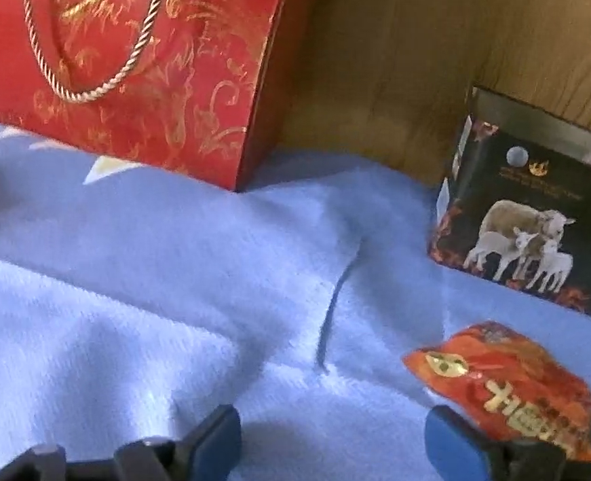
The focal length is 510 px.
* **real distance the blue cloth at (57,322) to the packet at (508,383) (mm):** 176
* **the spot at pixel (271,142) distance from lens (mm):** 347
* **distance camera to the packet at (508,383) (mm):** 179
* **farther one between the spot at pixel (566,316) and the blue cloth at (57,322):** spot at pixel (566,316)
* **viewer distance to the spot at pixel (178,6) (mm):** 246
* **depth separation the spot at pixel (134,335) to the spot at pixel (181,183) (mm):** 97
* **the spot at pixel (71,354) camera range (mm):** 166
* **distance from the spot at pixel (271,142) to the spot at pixel (340,117) (mm):** 64
